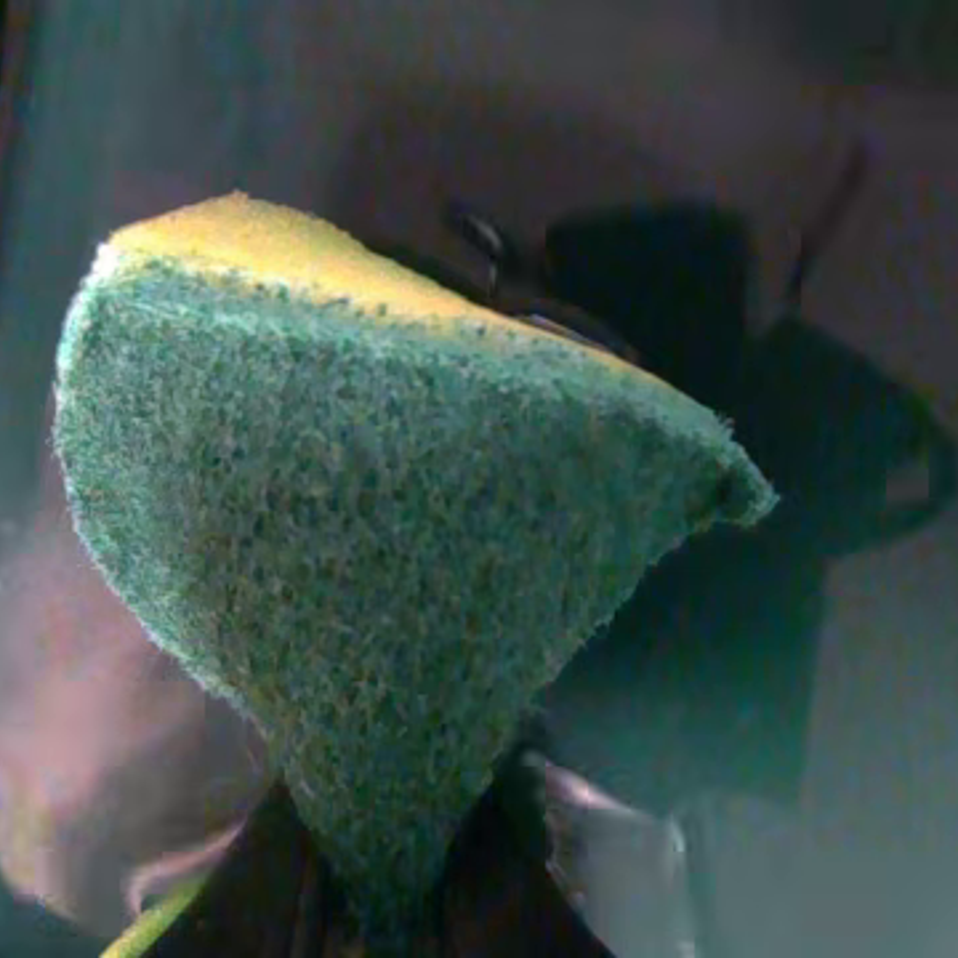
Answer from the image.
Aligning with the sponge at (389, 482). Lateral correction? Vertical correction in meters? Round it.
=> right by 0.00 m / up by 0.04 m
